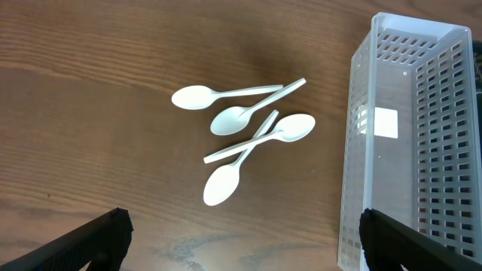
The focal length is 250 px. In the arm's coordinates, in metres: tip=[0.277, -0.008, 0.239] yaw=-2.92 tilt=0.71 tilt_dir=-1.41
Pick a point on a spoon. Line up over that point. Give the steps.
Spoon: pixel (294, 127)
Spot straight below the gripper: (230, 205)
Offset right in the image ≈ 0.091 m
Offset up in the image ≈ 0.111 m
Image right, in the arm's axes = (cos(yaw), sin(yaw)) = (cos(-2.92), sin(-2.92)) = (-0.976, -0.220)
Image up, in the arm's axes = (-sin(yaw), cos(yaw)) = (0.220, -0.976)
Move = offset right × image right + offset up × image up = 0.091 × (-0.976, -0.220) + 0.111 × (0.220, -0.976) = (-0.064, -0.128) m
New position = tip + move = (0.277, -0.008) + (-0.064, -0.128) = (0.213, -0.136) m
Distance to move = √((-0.064)² + (-0.128)²) = 0.143 m
Lined up before moving (within 0.02 m)? 0.143 ≥ 0.02, so no
